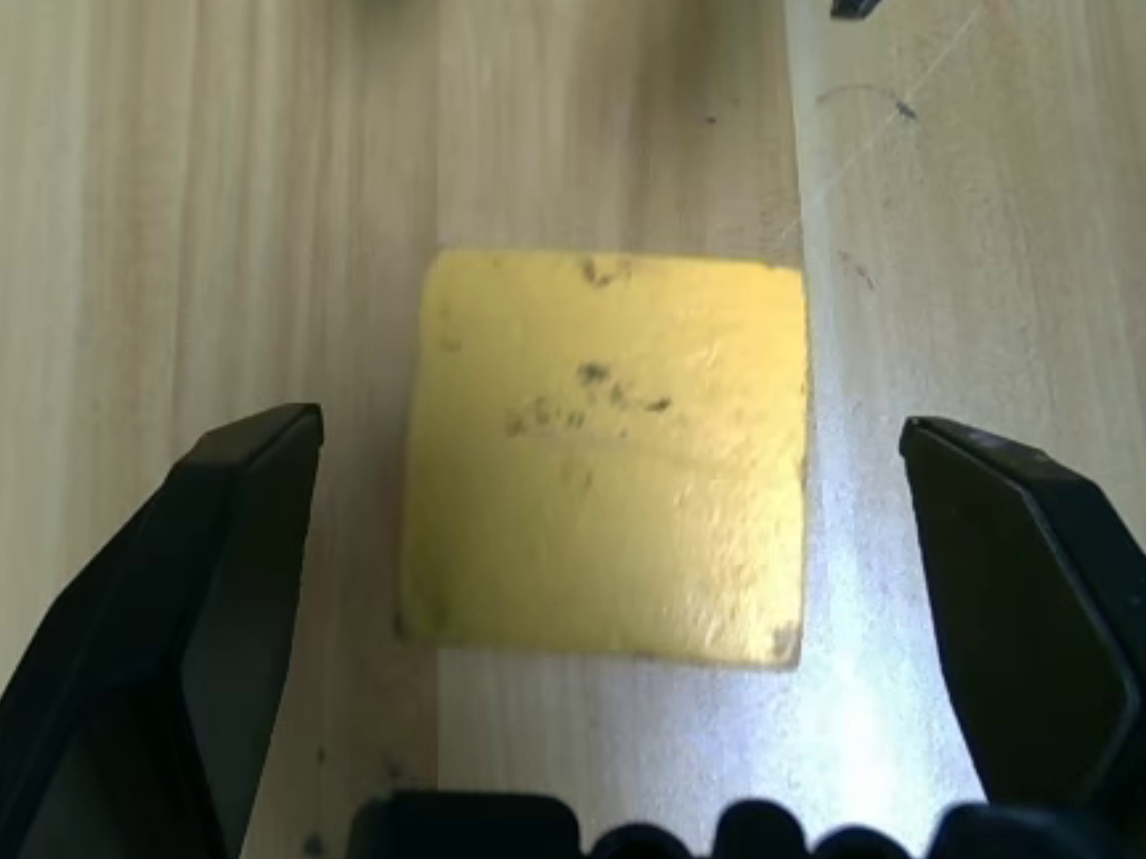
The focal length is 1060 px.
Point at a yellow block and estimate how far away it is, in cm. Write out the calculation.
Location: (616, 454)
Edge pixels: (597, 653), (617, 253)
Span in pixels = √((617 - 597)² + (653 - 253)²) = 400 px
Real span ≈ 4.0 cm
Depth = focal length × real span / span in pixels = 1060 × 4.0 / 400 = 10.6 cm
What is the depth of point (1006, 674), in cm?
9.8
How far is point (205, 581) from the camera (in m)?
0.09
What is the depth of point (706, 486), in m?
0.10
